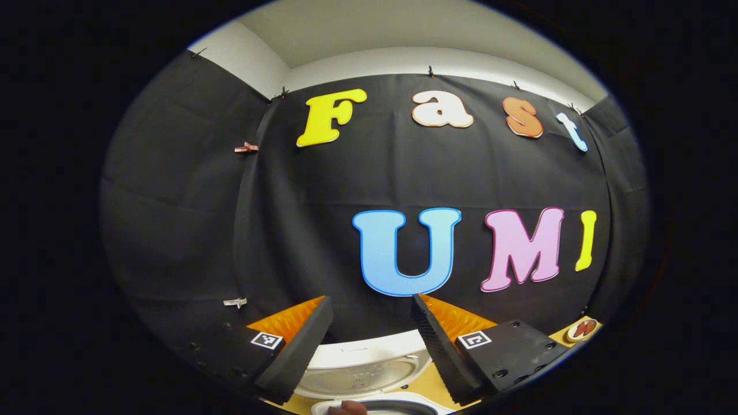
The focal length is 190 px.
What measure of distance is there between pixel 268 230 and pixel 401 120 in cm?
68.0

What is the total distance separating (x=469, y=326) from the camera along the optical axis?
75mm

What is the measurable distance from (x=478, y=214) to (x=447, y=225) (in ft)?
0.350

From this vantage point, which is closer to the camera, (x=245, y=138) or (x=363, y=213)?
(x=363, y=213)

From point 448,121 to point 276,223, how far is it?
76.3 cm

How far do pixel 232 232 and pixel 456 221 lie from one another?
32.16 inches

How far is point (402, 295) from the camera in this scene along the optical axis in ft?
1.620

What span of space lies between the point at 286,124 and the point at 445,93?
72.8cm

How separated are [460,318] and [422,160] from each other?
55.0 centimetres

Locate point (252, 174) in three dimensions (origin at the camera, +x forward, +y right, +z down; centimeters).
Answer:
(66.6, -50.1, -17.6)

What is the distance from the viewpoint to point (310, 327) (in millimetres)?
87

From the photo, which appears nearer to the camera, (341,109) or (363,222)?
(363,222)

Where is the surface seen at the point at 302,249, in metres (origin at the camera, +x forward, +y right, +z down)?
(0.582, -0.227, 0.152)

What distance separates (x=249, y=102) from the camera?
633 millimetres

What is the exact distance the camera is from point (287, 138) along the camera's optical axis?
689 mm

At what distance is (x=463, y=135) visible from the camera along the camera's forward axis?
1.770ft

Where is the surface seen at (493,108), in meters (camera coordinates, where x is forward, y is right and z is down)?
(0.520, 0.512, -0.478)

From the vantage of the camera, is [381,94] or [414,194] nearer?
[414,194]

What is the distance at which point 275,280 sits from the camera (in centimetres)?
57.9

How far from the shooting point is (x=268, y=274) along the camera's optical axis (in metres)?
0.586

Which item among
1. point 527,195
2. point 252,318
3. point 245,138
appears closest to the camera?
point 527,195

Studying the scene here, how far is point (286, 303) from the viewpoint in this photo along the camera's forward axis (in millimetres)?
558

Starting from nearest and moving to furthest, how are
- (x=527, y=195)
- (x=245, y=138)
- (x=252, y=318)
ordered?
(x=527, y=195), (x=252, y=318), (x=245, y=138)
